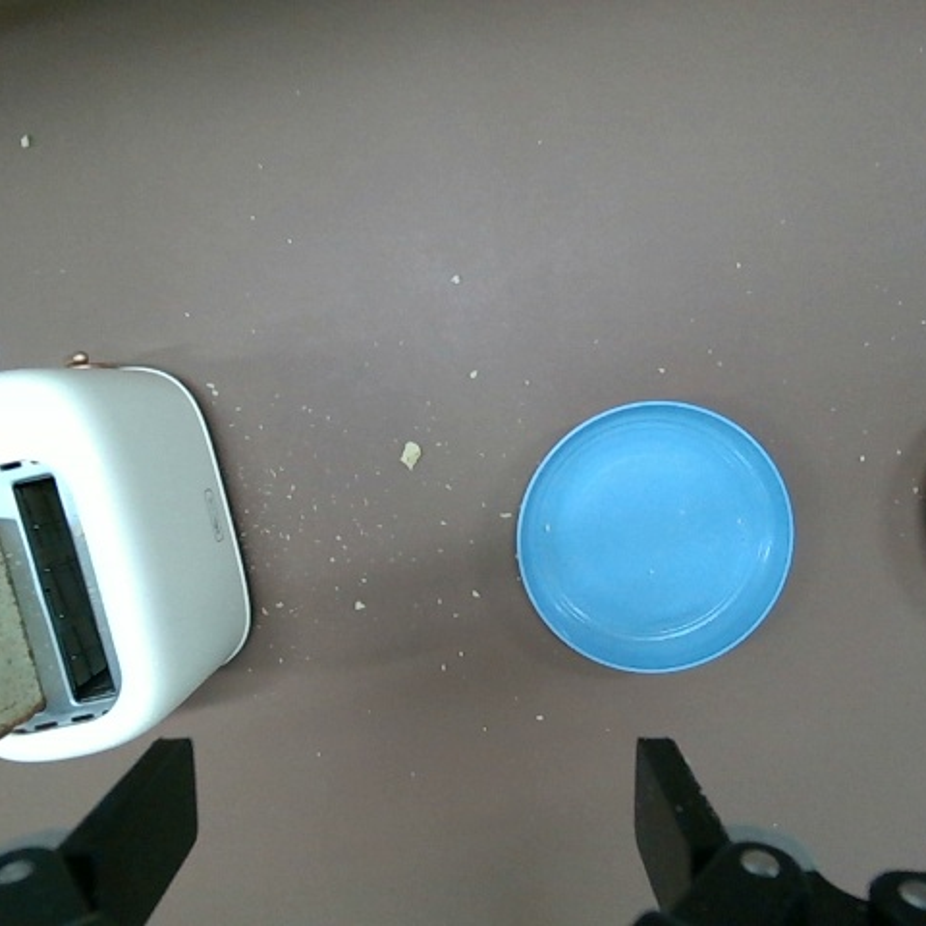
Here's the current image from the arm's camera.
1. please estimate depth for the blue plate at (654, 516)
About 55.2 cm.
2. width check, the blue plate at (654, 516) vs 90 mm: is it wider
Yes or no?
Yes.
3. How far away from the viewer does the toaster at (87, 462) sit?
About 40.4 cm.
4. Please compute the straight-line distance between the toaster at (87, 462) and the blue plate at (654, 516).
About 37.7 cm.
